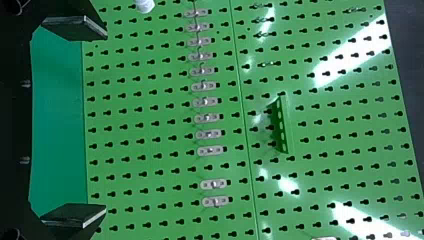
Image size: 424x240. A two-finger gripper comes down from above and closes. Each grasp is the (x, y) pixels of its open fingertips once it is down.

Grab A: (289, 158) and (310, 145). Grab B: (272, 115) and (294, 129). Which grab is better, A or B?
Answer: B

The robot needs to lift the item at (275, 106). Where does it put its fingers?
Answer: [[272, 124], [295, 126]]

